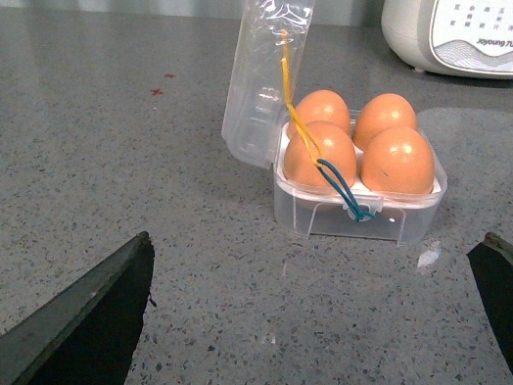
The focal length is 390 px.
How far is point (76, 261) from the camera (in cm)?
20.8
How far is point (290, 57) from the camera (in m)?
0.179
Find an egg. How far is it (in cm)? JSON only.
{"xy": [388, 110], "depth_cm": 25.5}
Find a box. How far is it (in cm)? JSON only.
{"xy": [279, 9], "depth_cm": 17.1}
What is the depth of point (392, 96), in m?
0.264
